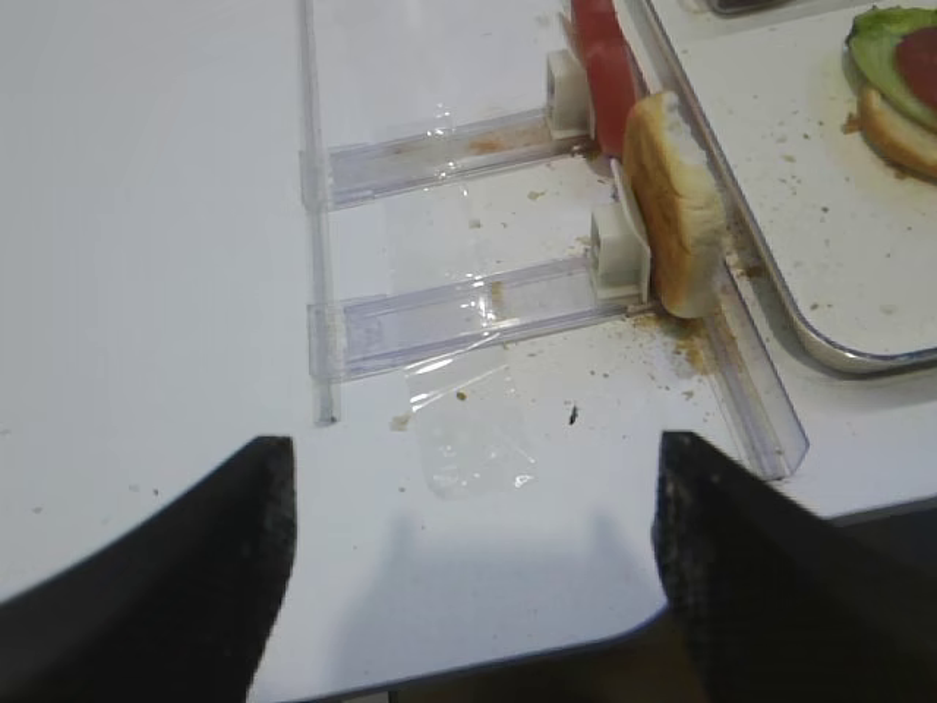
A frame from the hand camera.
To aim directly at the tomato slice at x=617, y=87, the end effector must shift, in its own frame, up.
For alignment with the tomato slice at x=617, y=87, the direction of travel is right.
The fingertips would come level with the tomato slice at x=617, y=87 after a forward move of 22.7 centimeters.
